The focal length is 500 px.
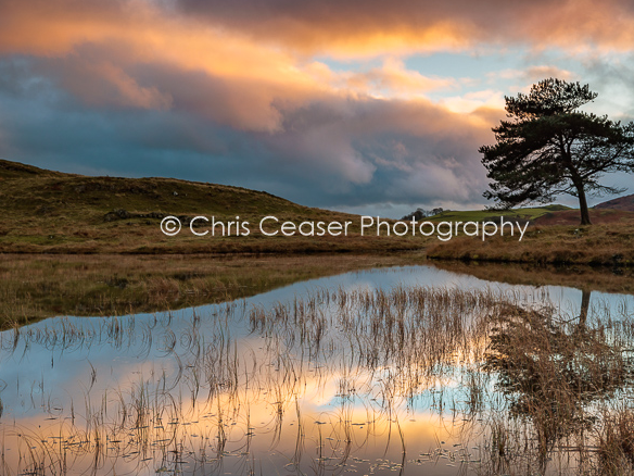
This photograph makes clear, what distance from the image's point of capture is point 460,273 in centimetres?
3118

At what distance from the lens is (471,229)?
75458mm

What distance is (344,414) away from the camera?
6.92 metres

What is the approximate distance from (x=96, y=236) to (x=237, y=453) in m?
71.7

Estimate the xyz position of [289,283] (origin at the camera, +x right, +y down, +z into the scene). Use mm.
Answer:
(-1386, 2318, 26017)

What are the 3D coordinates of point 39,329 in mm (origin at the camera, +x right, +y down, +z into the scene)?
(-7324, 2426, 13818)

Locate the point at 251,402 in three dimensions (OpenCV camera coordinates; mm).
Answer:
(-955, 2423, 7518)

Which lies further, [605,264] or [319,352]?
[605,264]

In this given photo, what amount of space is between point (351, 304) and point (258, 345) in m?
6.34

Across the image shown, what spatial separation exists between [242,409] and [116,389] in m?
2.42

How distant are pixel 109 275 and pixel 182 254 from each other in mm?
25747

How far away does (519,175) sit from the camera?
4324 centimetres

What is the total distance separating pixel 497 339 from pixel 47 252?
191ft

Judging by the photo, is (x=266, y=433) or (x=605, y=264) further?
(x=605, y=264)

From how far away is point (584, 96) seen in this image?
45713mm

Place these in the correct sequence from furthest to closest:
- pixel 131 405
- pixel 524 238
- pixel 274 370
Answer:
pixel 524 238, pixel 274 370, pixel 131 405

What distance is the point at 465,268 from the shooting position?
3536 centimetres

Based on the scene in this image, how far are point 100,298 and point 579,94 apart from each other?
44.9 m

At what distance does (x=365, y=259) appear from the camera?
4905cm

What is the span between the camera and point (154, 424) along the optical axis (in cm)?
668

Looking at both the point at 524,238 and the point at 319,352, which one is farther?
the point at 524,238

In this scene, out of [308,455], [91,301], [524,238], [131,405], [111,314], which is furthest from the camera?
[524,238]

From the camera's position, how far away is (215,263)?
138 feet
